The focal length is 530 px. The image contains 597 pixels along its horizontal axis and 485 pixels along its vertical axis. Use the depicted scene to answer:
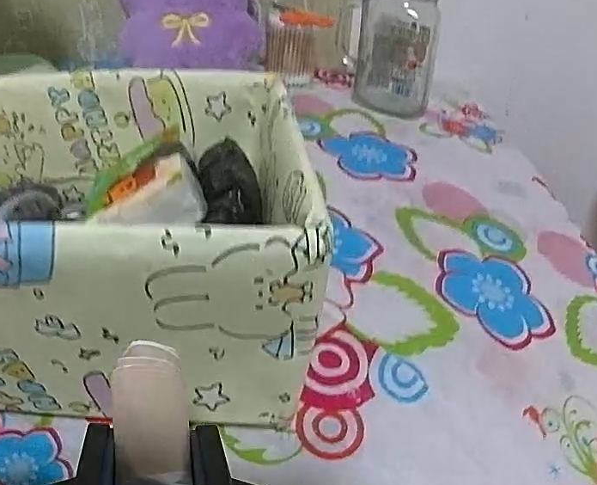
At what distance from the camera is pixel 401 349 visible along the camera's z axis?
0.848ft

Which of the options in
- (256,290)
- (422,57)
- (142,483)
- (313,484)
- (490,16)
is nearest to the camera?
(142,483)

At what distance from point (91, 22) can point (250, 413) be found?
54.5 centimetres

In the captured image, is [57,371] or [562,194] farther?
[562,194]

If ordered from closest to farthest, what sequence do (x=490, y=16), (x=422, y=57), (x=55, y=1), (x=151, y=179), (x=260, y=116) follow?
(x=151, y=179), (x=260, y=116), (x=422, y=57), (x=55, y=1), (x=490, y=16)

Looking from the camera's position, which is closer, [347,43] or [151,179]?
[151,179]

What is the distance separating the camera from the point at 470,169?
0.446 metres

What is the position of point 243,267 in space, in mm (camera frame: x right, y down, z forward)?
(-16, 7, 153)

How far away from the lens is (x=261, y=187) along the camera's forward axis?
0.246m

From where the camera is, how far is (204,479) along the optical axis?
91mm

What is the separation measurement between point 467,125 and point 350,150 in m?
0.178

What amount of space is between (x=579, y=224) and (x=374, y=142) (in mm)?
505

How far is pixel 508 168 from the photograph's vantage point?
465 millimetres

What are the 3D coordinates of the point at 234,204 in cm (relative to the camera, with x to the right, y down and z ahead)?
(-2.5, -1.5, 21.4)

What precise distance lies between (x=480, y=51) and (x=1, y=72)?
56.9 cm

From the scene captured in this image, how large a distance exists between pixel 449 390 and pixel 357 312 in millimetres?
64

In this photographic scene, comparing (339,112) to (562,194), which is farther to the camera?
(562,194)

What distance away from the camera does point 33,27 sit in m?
0.558

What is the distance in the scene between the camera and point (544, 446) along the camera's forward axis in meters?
0.221

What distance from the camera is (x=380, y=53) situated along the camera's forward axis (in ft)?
1.602

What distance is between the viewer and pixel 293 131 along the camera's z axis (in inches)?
8.43

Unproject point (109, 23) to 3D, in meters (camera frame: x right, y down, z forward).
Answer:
(-0.209, -0.270, 0.571)

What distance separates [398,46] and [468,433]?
1.217 ft
